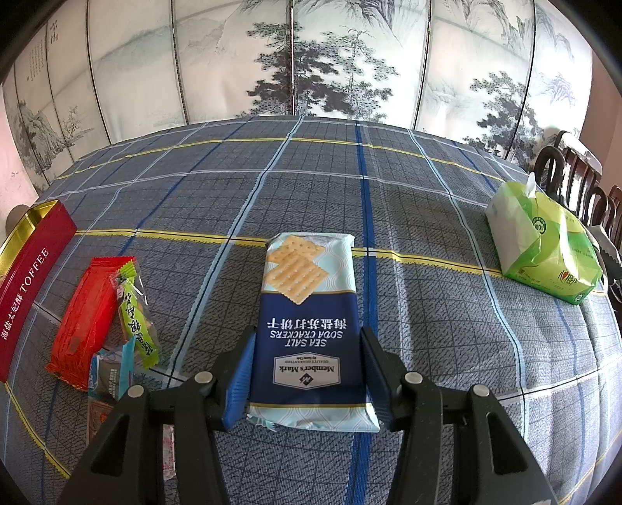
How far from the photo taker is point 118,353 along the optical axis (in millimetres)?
108

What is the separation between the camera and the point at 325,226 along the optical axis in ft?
0.61

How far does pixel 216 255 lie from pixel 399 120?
3.130 ft

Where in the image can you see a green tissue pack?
[544, 248]

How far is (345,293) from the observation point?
0.12 meters

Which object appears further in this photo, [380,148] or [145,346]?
[380,148]

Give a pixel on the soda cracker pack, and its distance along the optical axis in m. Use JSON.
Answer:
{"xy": [311, 322], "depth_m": 0.114}

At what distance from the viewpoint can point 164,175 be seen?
256mm

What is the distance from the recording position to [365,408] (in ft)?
0.29

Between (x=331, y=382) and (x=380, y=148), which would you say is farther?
(x=380, y=148)

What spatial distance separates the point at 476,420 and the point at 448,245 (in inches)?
6.20

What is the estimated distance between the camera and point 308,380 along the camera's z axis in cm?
9.6

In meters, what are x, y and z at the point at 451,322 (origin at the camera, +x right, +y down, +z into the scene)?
(0.092, 0.034, 0.128)

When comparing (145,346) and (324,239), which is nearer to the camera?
(145,346)

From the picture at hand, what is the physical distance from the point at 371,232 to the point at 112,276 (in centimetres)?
20.4

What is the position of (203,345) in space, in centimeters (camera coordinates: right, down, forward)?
(-5.9, 4.4, 12.2)

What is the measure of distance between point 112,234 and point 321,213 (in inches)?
8.41

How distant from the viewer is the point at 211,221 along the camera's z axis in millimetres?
190

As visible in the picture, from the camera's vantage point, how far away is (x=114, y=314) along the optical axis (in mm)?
129
